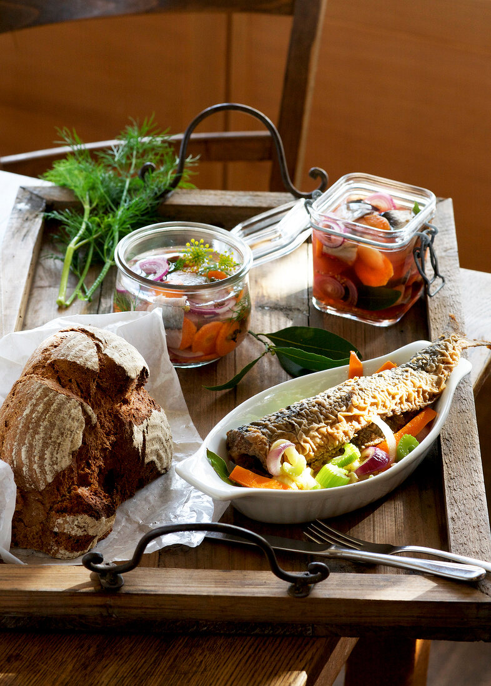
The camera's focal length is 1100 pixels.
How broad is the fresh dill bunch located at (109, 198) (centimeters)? 12.1cm
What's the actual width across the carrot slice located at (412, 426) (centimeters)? 1.3cm
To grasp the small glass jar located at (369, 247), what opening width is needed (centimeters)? 11.2cm
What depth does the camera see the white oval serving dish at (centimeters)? 78.7cm
